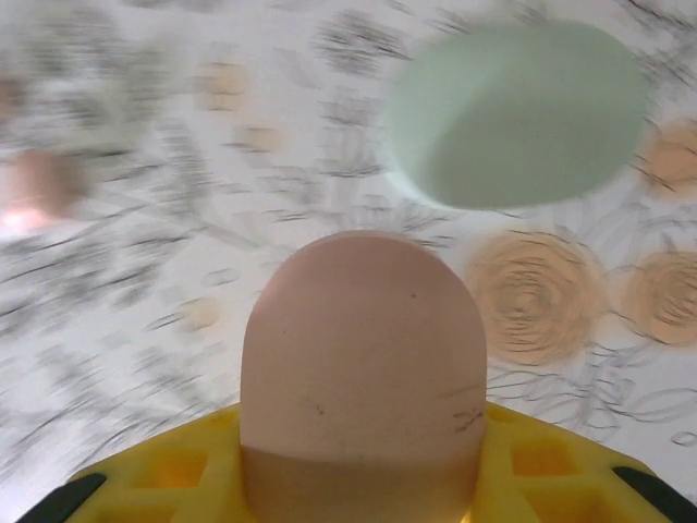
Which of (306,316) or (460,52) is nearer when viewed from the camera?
(306,316)

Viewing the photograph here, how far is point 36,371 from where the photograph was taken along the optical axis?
0.132m

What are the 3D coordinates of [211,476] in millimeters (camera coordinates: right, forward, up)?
(-21, 62, -32)

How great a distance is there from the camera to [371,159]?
0.396ft

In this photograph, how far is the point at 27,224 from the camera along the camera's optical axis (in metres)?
0.119

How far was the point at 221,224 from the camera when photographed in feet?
0.411

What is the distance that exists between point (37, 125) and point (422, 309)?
132mm

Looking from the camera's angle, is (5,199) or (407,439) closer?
(407,439)

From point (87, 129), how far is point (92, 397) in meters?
0.082

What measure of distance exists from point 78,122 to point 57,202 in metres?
0.026

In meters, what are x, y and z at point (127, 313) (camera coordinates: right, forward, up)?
(-0.068, 0.129, -0.016)

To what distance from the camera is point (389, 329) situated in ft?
0.211

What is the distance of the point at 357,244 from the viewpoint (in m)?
0.066

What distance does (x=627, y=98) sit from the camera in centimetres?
11.5

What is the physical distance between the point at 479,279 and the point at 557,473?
0.063 metres

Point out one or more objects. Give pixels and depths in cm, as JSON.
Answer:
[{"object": "pink case", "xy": [359, 349], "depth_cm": 6.4}]

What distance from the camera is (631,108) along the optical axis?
115 mm
